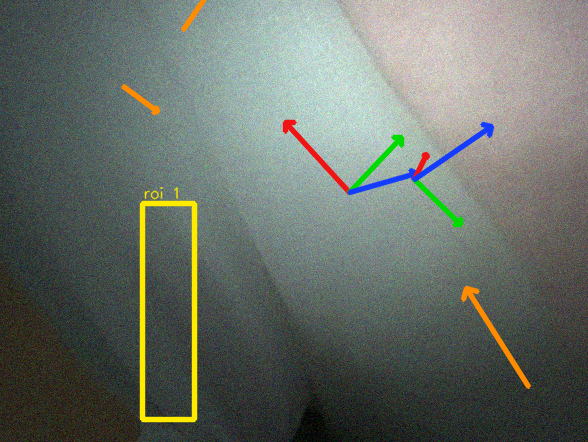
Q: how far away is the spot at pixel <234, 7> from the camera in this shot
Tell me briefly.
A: Somewhere near 11.0 cm.
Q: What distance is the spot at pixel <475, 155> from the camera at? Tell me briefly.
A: The camera is 11.3 cm from the spot at pixel <475, 155>.
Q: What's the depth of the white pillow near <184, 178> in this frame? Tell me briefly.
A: I'd say 11.1 cm.
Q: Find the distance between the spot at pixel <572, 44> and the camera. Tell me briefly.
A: About 11.2 cm from the camera.
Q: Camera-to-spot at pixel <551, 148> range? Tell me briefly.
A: Approximately 11.3 cm.
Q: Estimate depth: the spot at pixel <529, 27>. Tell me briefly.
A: Looks like 11.2 cm.
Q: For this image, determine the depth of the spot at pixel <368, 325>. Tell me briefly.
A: It's 11.7 cm away.
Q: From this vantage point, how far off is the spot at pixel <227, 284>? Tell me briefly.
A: Roughly 11.1 cm from the viewpoint.
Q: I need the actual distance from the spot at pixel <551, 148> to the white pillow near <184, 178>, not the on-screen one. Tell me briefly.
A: Looks like 5.0 cm.
